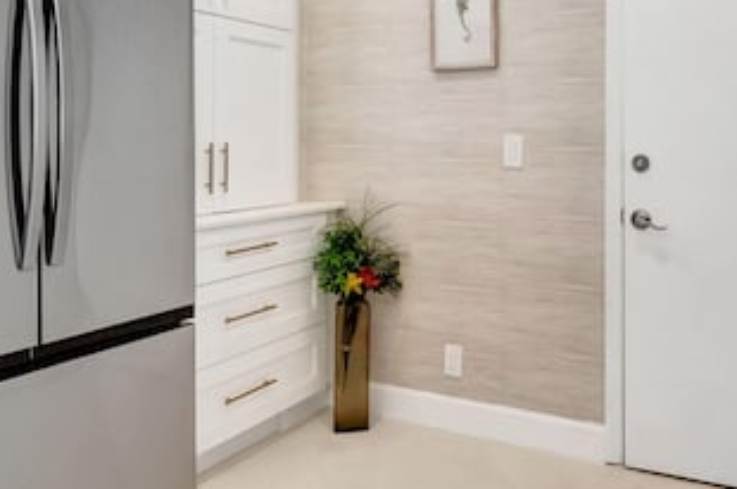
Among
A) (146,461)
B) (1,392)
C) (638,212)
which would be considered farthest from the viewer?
(638,212)

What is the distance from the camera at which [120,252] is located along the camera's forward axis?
203cm

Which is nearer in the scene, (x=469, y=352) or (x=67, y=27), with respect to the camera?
(x=67, y=27)

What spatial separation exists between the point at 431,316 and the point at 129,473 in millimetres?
1335

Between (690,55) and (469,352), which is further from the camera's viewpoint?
(469,352)

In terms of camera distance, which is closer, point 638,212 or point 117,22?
point 117,22

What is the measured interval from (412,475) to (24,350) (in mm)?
1401

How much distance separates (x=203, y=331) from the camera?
8.83ft

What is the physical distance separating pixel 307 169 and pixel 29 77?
65.1 inches

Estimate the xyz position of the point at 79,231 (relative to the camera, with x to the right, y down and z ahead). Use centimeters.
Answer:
(-67, -4, 193)

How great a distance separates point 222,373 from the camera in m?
2.79

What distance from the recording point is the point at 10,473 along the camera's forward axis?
6.11 ft

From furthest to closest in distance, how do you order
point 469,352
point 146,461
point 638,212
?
1. point 469,352
2. point 638,212
3. point 146,461

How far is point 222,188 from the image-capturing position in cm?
295

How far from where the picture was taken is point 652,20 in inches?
96.6

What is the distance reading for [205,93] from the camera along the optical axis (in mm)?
2817

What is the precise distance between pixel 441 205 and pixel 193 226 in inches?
43.9

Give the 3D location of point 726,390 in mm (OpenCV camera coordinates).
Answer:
(1199, 489, 2487)

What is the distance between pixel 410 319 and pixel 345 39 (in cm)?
119

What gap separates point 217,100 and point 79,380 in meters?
1.24

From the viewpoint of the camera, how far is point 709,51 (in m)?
2.36

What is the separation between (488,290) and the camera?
2.96 metres

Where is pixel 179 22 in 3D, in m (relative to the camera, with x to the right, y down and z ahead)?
(-0.51, -0.61, 2.12)
